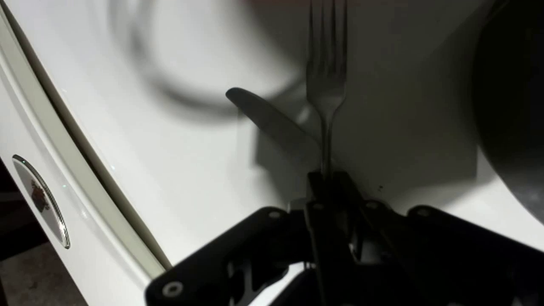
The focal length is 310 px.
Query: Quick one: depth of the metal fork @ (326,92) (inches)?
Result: Depth: 6.9 in.
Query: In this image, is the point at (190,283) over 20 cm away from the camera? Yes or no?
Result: No.
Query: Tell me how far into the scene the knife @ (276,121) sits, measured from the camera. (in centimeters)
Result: Approximately 18.6 cm.
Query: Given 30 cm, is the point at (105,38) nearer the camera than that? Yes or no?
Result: Yes.
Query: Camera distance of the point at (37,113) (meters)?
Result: Close to 0.233 m.
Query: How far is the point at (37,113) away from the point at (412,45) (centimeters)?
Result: Estimated: 26.2 cm.
